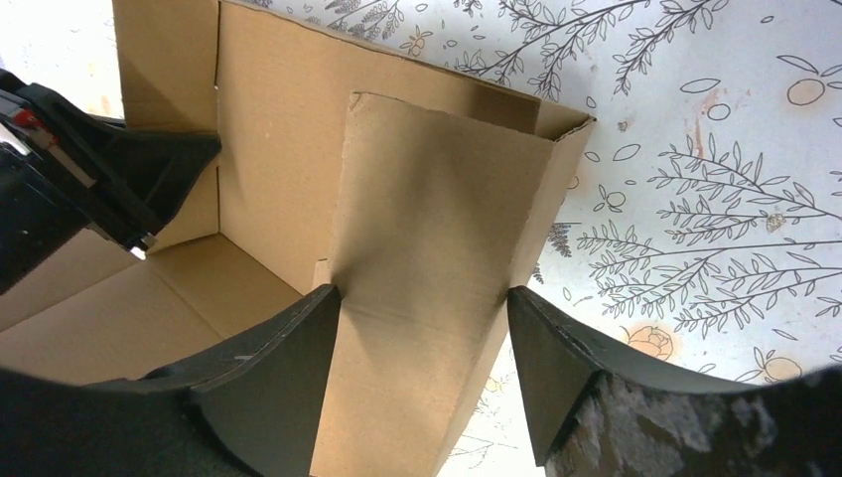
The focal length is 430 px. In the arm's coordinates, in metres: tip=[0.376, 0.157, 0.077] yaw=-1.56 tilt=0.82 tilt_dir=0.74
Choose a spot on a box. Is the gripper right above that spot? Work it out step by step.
Box: at (381, 189)
Where the gripper would land: (422, 296)
Offset right in the picture ≈ -0.010 m
Offset up in the picture ≈ 0.037 m
Picture right, in the arm's axes = (cos(yaw), sin(yaw)) = (cos(-1.56), sin(-1.56)) = (0.011, -1.000)
Picture up, in the arm's axes = (-sin(yaw), cos(yaw)) = (1.000, 0.011)
Move = offset right × picture right + offset up × picture up = -0.010 × (0.011, -1.000) + 0.037 × (1.000, 0.011) = (0.037, 0.010) m
New position = tip + move = (0.376, 0.157) + (0.037, 0.010) = (0.413, 0.167) m
Length of the move = √(0.037² + 0.010²) = 0.038 m
Lined up (within 0.02 m)? 0.038 ≥ 0.02, so no
